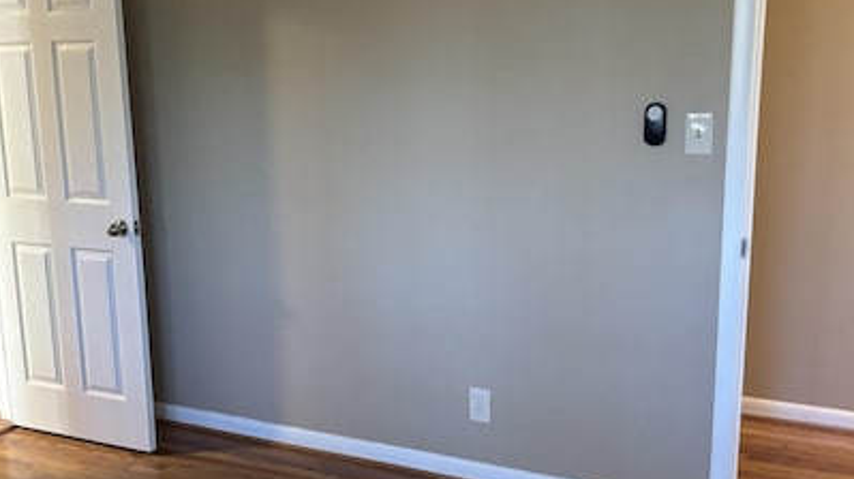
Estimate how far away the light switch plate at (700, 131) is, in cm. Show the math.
Opposite edges: (698, 112), (698, 155)
Actual size ≈ 12.6 cm
Apparent size = 155 − 112 = 43 px
Focal length ≈ 980 px
Distance = focal length × actual size / apparent size = 980 × 12.6 / 43 = 287.2 cm
